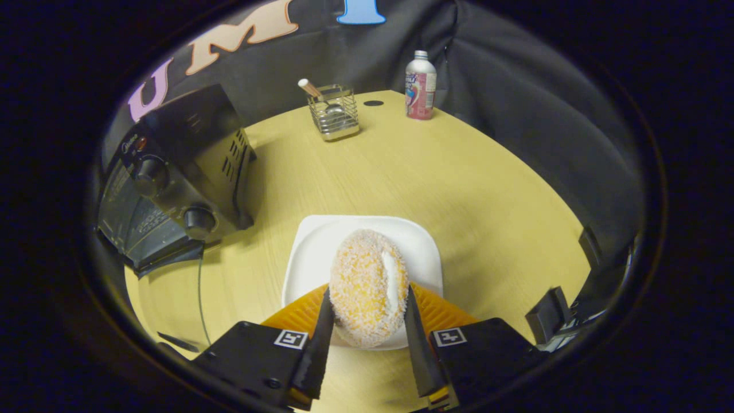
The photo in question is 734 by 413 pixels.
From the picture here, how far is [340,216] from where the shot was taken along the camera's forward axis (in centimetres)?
19.8

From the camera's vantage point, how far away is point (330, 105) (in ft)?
0.892

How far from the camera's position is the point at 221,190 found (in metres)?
0.156

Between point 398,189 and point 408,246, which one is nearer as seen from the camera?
point 408,246

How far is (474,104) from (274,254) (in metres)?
0.855

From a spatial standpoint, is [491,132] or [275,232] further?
[491,132]

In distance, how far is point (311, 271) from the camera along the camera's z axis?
164mm

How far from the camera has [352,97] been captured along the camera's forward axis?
0.274 metres

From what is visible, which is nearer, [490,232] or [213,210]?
[213,210]

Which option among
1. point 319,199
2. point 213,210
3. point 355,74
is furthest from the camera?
point 355,74

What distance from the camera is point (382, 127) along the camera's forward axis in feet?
1.138

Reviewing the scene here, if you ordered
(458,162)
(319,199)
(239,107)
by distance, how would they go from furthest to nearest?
(239,107) → (458,162) → (319,199)

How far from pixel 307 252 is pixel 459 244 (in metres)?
0.159

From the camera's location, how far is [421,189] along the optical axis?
0.236 meters

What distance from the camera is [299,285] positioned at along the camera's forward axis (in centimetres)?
15.5

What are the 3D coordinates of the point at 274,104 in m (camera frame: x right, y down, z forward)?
(-0.301, -0.394, 0.434)

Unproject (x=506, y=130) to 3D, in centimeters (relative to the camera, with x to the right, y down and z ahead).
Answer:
(51.0, -36.0, 49.7)

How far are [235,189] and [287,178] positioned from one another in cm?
8.5

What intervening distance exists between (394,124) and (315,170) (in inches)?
8.39

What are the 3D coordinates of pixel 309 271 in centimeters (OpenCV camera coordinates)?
(-5.8, 6.2, 16.4)

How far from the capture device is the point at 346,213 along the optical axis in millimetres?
219

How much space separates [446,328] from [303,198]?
22.7cm

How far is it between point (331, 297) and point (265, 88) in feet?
2.056
